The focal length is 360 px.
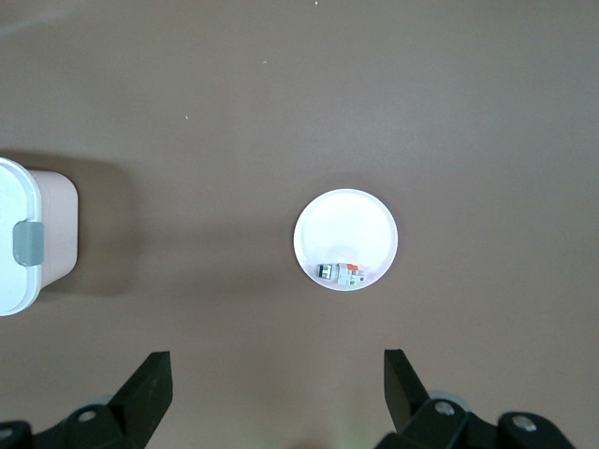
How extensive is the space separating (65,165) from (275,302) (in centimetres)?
46.4

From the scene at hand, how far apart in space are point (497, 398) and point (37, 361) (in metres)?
0.911

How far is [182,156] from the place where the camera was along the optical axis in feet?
2.140

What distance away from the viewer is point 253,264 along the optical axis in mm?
676

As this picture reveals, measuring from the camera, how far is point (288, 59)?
62.3cm

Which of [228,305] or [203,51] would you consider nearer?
[203,51]

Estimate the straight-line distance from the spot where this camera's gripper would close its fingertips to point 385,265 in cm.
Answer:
51.9

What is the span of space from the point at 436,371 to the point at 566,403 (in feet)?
0.850

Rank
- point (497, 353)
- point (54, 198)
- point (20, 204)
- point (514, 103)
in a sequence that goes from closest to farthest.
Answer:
1. point (20, 204)
2. point (54, 198)
3. point (514, 103)
4. point (497, 353)

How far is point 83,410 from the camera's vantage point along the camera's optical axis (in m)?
0.105

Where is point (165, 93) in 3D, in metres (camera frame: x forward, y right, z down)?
(0.637, -0.241, -0.235)

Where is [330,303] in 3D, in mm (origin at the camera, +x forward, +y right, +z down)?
(682, 55, 146)

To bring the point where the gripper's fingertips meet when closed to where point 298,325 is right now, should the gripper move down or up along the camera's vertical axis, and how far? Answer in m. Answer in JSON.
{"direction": "down", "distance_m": 0.131}

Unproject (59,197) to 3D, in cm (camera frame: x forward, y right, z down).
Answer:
(59.8, -40.4, -4.7)

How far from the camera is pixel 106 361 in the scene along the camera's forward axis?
0.713 meters

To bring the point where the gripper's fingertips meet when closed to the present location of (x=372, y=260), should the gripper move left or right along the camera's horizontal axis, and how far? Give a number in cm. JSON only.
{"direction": "right", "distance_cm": 14.1}

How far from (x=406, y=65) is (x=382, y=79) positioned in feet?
0.154

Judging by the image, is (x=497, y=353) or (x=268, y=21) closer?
(x=268, y=21)

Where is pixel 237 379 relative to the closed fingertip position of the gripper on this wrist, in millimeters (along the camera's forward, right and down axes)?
(546, -116, 242)

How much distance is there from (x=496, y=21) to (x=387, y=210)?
0.366m

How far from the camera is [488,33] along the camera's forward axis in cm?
60.6

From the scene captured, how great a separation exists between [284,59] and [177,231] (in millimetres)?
364

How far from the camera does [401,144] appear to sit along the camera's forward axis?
63.7 cm

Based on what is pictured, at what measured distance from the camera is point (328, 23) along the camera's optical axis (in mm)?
612

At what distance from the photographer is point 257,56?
624 mm

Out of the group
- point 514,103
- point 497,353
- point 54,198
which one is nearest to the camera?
point 54,198
